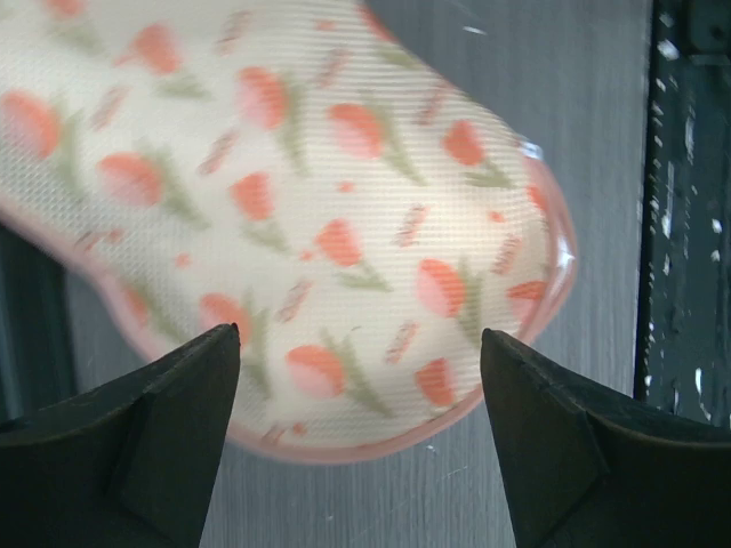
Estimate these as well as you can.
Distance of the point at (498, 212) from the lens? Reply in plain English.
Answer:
The camera is 22.9 centimetres from the point at (498, 212).
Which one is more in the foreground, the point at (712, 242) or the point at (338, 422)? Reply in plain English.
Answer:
Closer: the point at (338, 422)
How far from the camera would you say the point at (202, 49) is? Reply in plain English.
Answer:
22.4 centimetres or so.
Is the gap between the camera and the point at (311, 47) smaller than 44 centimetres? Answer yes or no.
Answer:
yes
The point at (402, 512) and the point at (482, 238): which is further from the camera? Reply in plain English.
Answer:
The point at (402, 512) is the farther one.
